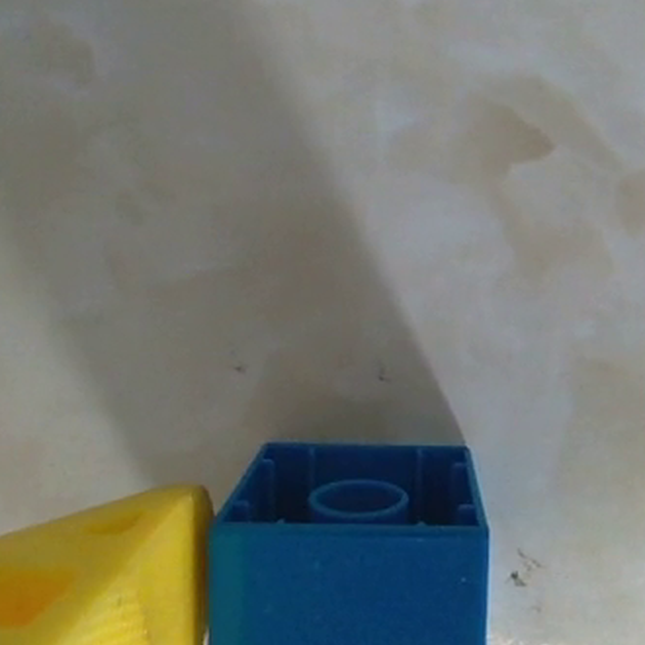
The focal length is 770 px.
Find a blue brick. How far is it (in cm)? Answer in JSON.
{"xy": [348, 550], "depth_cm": 8.3}
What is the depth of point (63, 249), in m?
0.115
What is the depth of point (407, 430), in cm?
11.8
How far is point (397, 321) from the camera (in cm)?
11.7
